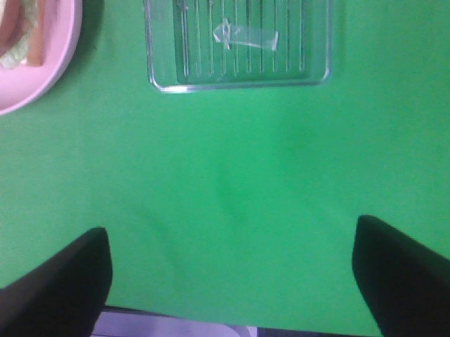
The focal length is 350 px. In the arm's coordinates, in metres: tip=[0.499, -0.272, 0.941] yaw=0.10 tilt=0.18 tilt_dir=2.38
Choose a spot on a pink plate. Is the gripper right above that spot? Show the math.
Pink plate: at (24, 83)
Spot straight below the gripper: (246, 140)
Error right in the image ≈ -0.203 m
Error up in the image ≈ 0.046 m
Image right, in the arm's axes = (cos(yaw), sin(yaw)) = (cos(0.10), sin(0.10)) = (0.995, 0.100)
Image up, in the arm's axes = (-sin(yaw), cos(yaw)) = (-0.100, 0.995)
Move = error right * image right + error up * image up = -0.203 * (0.995, 0.100) + 0.046 * (-0.100, 0.995) = (-0.207, 0.025) m
New position = tip + move = (0.499, -0.272) + (-0.207, 0.025) = (0.292, -0.247) m
Length of the move = sqrt((-0.207)^2 + 0.025^2) = 0.209 m
Lined up (within 0.02 m)? 0.209 >= 0.02, so no
